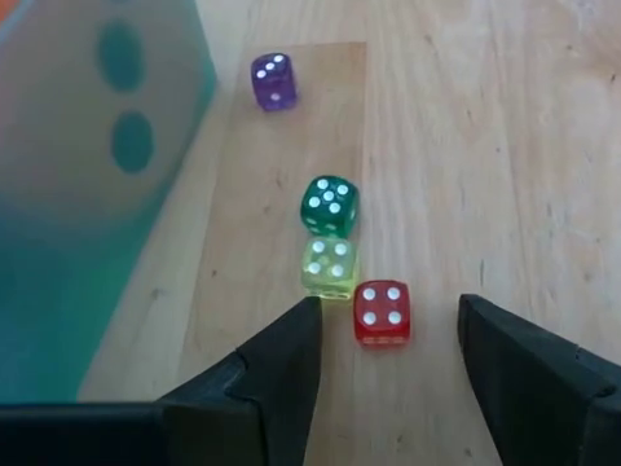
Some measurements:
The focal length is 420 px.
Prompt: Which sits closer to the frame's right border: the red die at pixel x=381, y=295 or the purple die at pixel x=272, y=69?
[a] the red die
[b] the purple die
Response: a

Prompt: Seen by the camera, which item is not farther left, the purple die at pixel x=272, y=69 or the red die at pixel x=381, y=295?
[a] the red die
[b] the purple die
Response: a

